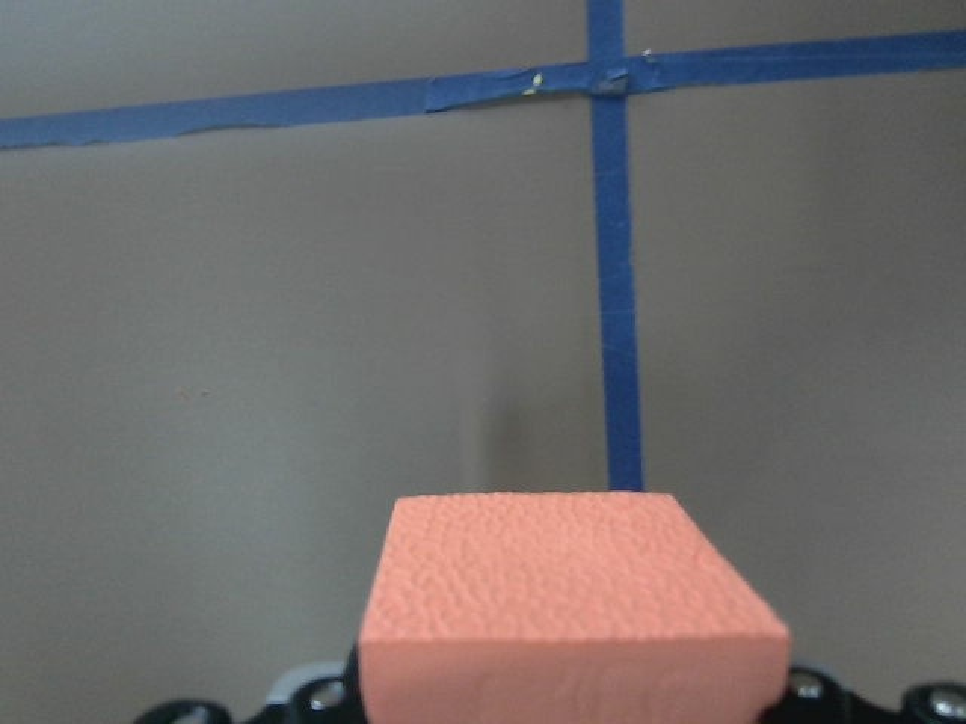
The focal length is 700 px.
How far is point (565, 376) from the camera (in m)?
0.196
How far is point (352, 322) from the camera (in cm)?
19.8
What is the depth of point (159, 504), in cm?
20.5
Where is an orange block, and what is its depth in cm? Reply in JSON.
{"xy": [524, 607], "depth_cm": 10.3}
